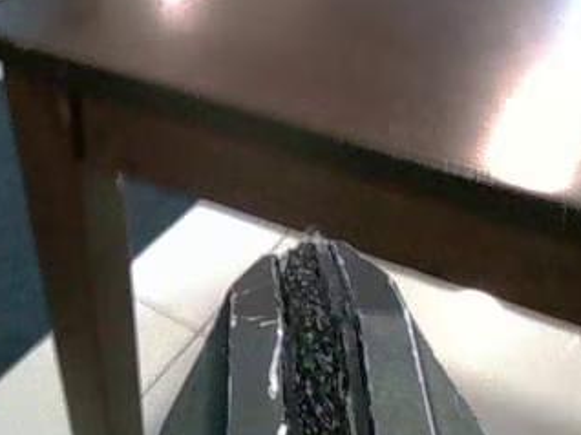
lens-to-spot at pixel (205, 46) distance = 34 cm
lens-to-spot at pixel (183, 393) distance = 8 cm
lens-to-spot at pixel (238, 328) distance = 9 cm
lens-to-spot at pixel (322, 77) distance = 32 cm
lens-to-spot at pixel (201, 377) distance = 8 cm
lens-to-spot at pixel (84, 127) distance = 36 cm
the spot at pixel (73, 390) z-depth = 53 cm
